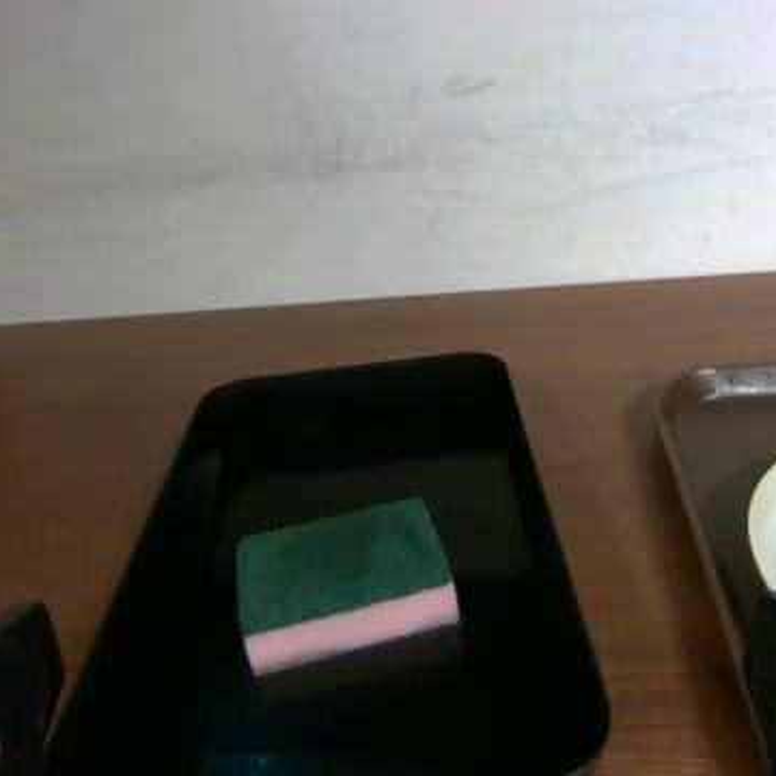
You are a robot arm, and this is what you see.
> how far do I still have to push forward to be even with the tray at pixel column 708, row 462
251 mm from the fingertips.
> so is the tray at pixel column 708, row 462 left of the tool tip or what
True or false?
false
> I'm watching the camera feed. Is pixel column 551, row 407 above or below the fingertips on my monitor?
Pixel column 551, row 407 appears above the fingertips in the picture.
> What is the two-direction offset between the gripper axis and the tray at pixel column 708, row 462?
You'd move 162 mm to the right and 129 mm down.
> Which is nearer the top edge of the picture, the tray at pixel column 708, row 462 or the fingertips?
The tray at pixel column 708, row 462 is closer to the top edge than the fingertips.
